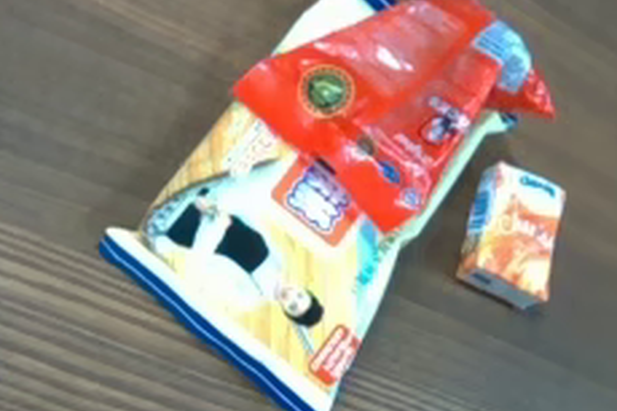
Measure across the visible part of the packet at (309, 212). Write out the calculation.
True span ≈ 11.2 cm
Endpoints: (199, 144), (393, 265)
Span in the image = √((393 − 199)² + (265 − 144)²) = 229 px
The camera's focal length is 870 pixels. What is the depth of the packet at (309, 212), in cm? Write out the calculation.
Depth = focal length × true span / span in the image = 870 × 11.2 / 229 = 42.6 cm
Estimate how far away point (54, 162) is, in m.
0.410
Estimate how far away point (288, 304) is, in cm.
41.7
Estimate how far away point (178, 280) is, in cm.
40.3
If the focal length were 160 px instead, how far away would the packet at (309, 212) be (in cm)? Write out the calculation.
Depth = focal length × true span / span in the image = 160 × 11.2 / 229 = 7.8 cm
